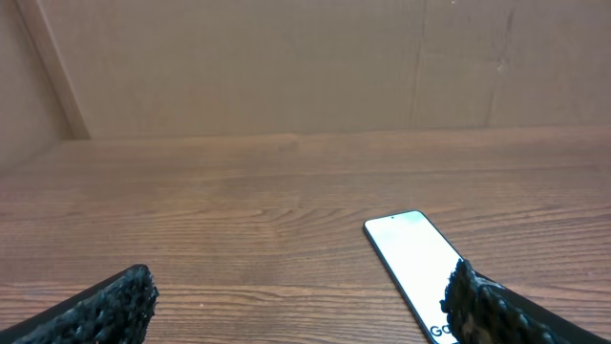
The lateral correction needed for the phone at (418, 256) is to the right.
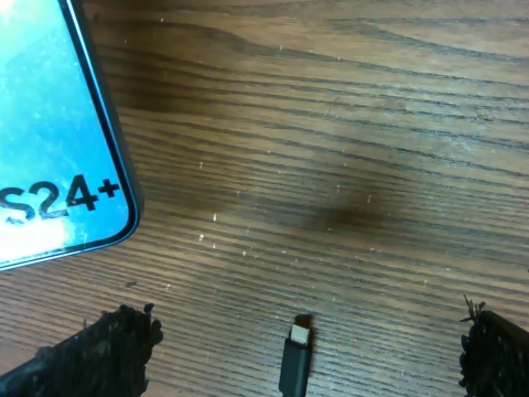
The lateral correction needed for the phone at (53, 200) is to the left.
